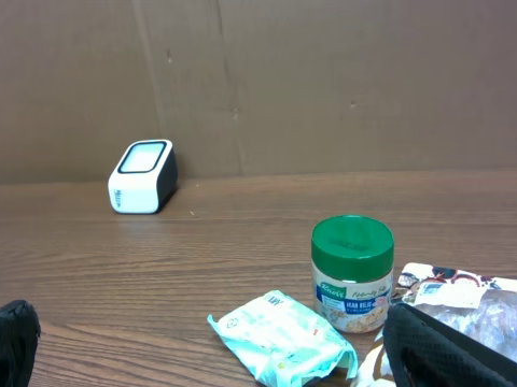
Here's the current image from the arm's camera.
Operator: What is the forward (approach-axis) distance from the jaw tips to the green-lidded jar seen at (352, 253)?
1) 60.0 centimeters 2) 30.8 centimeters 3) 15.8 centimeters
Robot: 3) 15.8 centimeters
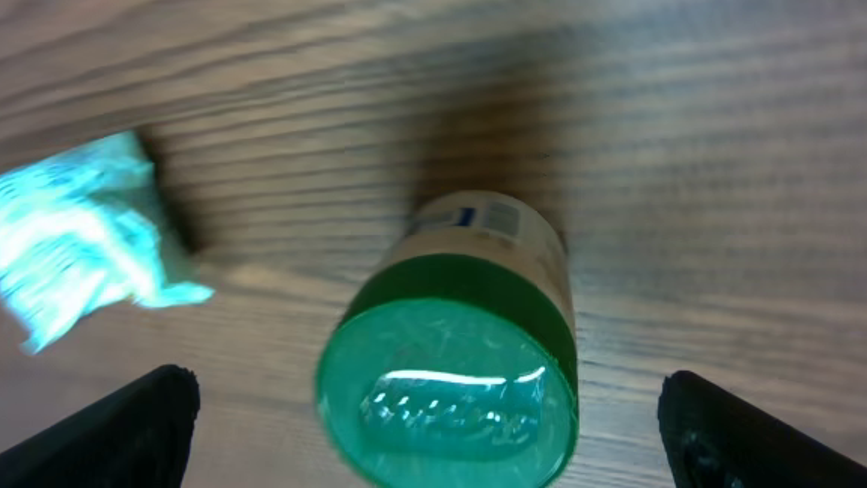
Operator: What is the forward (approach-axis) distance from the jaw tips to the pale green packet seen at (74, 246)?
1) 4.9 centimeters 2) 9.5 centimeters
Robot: 2) 9.5 centimeters
